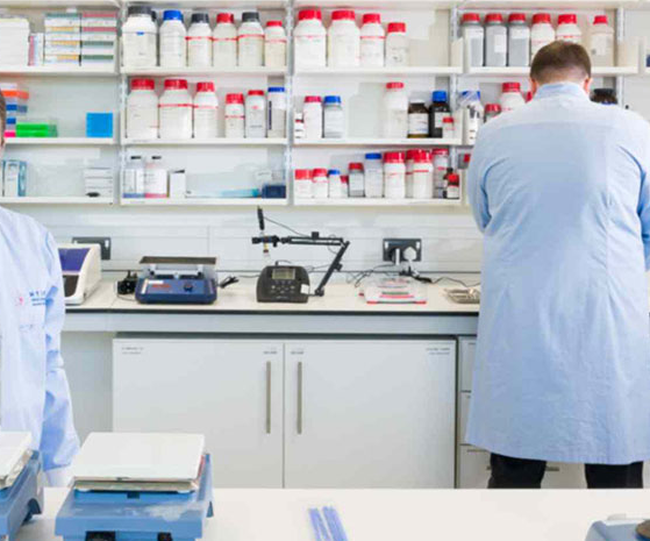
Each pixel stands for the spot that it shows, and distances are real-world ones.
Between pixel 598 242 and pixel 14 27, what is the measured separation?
2.28 meters

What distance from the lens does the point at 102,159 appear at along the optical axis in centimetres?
376

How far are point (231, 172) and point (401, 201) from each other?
28.2 inches

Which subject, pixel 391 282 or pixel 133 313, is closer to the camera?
pixel 133 313

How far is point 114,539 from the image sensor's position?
1.15m

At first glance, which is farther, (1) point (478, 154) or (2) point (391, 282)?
(2) point (391, 282)

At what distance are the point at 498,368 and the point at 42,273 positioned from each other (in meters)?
1.47

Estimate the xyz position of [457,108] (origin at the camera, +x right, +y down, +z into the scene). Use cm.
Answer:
(53, -66, 378)

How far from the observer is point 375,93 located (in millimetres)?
3861

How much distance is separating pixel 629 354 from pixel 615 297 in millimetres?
171

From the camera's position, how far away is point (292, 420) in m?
3.16

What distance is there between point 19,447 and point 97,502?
150 mm

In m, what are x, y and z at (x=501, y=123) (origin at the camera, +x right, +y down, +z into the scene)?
(0.53, -0.44, 2.83)

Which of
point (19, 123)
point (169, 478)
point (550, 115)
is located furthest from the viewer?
point (19, 123)

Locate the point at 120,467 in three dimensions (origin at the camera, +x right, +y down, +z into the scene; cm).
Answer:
(-26, 25, 117)

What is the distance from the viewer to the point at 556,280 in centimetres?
268

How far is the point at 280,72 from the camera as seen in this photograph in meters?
3.63

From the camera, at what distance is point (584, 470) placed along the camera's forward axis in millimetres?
3175

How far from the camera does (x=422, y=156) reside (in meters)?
3.69

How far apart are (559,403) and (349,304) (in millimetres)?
844

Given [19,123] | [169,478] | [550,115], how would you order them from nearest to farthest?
[169,478] → [550,115] → [19,123]

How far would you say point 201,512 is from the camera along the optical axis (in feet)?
3.82

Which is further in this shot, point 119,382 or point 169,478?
point 119,382
